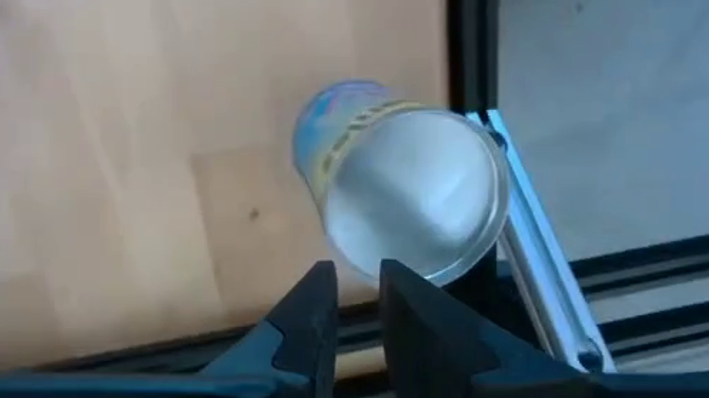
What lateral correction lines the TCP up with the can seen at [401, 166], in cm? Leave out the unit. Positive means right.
+2.2
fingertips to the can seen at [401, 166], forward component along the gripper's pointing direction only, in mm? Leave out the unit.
62
